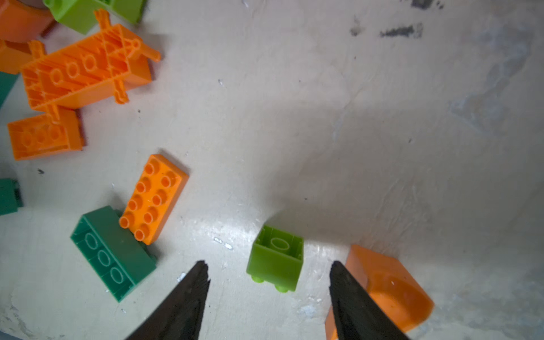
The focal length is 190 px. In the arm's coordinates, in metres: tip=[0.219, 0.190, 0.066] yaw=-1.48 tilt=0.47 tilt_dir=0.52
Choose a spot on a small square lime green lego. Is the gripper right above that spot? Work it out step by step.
Small square lime green lego: at (276, 257)
Going straight down, the gripper lands at: (273, 257)
Gap right in the image ≈ 0.002 m
Gap up in the image ≈ -0.001 m
Image right, in the arm's axes = (cos(yaw), sin(yaw)) = (cos(-1.48), sin(-1.48)) = (0.091, -0.996)
Image up, in the arm's axes = (-sin(yaw), cos(yaw)) = (0.996, 0.091)
Move = gap right × image right + gap up × image up = 0.002 × (0.091, -0.996) + (-0.001) × (0.996, 0.091) = (-0.001, -0.002) m
New position = tip + move = (0.219, 0.190) + (-0.001, -0.002) = (0.218, 0.188) m
Distance to move = √((-0.001)² + (-0.002)²) = 0.002 m
Lined up (within 0.02 m)? 0.002 < 0.02, so yes
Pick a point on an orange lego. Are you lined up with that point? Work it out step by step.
Orange lego: at (161, 183)
Going straight down, the gripper lands at: (273, 257)
Gap right in the image ≈ -0.087 m
Gap up in the image ≈ 0.037 m
Image right, in the arm's axes = (cos(yaw), sin(yaw)) = (cos(-1.48), sin(-1.48)) = (0.091, -0.996)
Image up, in the arm's axes = (-sin(yaw), cos(yaw)) = (0.996, 0.091)
Move = gap right × image right + gap up × image up = -0.087 × (0.091, -0.996) + 0.037 × (0.996, 0.091) = (0.029, 0.090) m
New position = tip + move = (0.219, 0.190) + (0.029, 0.090) = (0.248, 0.280) m
Distance to move = √(0.029² + 0.090²) = 0.095 m
Lined up (within 0.02 m)? 0.095 ≥ 0.02, so no
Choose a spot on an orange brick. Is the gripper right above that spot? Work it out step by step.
Orange brick: at (42, 137)
Going straight down, the gripper lands at: (273, 257)
Gap right in the image ≈ -0.206 m
Gap up in the image ≈ 0.072 m
Image right, in the arm's axes = (cos(yaw), sin(yaw)) = (cos(-1.48), sin(-1.48)) = (0.091, -0.996)
Image up, in the arm's axes = (-sin(yaw), cos(yaw)) = (0.996, 0.091)
Move = gap right × image right + gap up × image up = -0.206 × (0.091, -0.996) + 0.072 × (0.996, 0.091) = (0.053, 0.212) m
New position = tip + move = (0.219, 0.190) + (0.053, 0.212) = (0.272, 0.402) m
Distance to move = √(0.053² + 0.212²) = 0.219 m
Lined up (within 0.02 m)? 0.219 ≥ 0.02, so no
